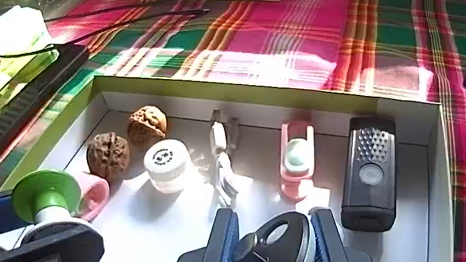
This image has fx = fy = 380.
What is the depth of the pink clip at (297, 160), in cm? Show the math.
Physical size ≈ 4.6 cm
Opposite edges: (297, 121), (297, 200)
Size in the image = 200 - 121 = 79 px
Distance = focal length × physical size / size in the image = 380 × 4.6 / 79 = 22.1 cm
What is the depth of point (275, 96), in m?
0.230
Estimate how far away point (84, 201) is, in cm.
19.9
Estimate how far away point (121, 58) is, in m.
0.344
